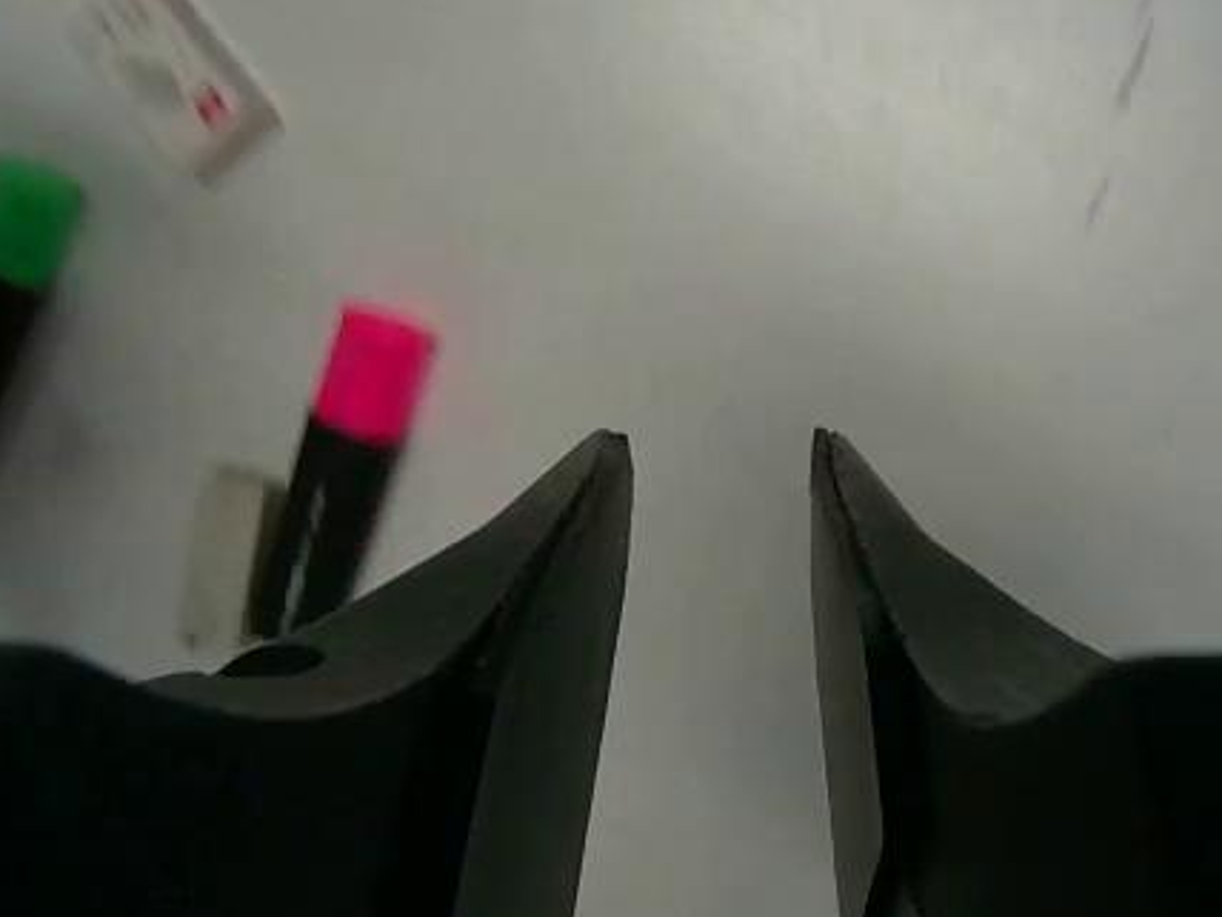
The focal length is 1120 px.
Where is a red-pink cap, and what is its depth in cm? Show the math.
Position in the image: (381, 355)
Opposite edges: (354, 435), (393, 315)
Size in pixels = √((393 - 354)² + (435 - 315)²) = 126 px
Real size ≈ 3.5 cm
Distance from the camera = focal length · real size / size in pixels = 1120 · 3.5 / 126 = 31.1 cm
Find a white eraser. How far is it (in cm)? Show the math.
Position in the image: (147, 41)
Opposite edges: (132, 108), (220, 36)
Size in pixels = √((220 - 132)² + (108 - 36)²) = 114 px
Real size ≈ 3.2 cm
Distance from the camera = focal length · real size / size in pixels = 1120 · 3.2 / 114 = 31.4 cm
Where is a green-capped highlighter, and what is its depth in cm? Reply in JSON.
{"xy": [27, 212], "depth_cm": 32.5}
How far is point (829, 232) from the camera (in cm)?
30.7
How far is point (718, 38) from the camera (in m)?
0.307
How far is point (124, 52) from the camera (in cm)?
31.5
